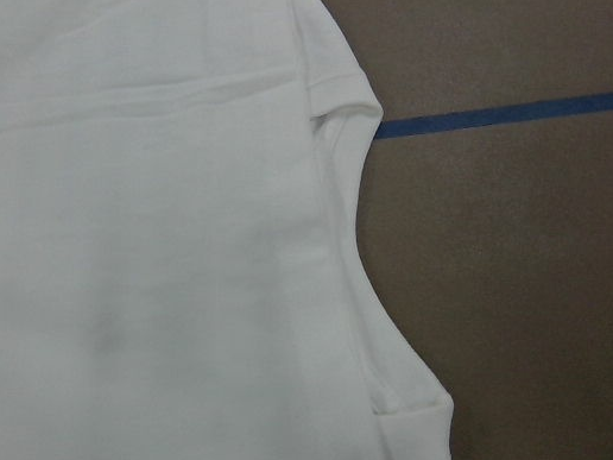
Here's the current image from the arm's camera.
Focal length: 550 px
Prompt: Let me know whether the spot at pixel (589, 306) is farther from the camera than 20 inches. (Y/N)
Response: N.

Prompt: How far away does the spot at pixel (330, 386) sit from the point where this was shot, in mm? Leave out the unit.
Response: 220

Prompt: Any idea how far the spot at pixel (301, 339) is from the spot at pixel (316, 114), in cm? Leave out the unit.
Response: 11.5

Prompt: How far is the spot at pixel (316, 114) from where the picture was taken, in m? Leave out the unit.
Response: 0.278

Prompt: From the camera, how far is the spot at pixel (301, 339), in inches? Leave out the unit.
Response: 9.0

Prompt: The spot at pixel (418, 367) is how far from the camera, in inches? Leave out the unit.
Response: 8.6

